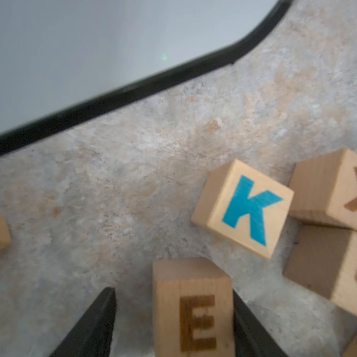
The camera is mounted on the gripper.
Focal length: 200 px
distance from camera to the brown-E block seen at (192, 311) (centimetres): 7
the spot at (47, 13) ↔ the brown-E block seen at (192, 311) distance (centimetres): 15
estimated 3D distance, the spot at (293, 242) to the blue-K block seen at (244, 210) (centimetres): 6
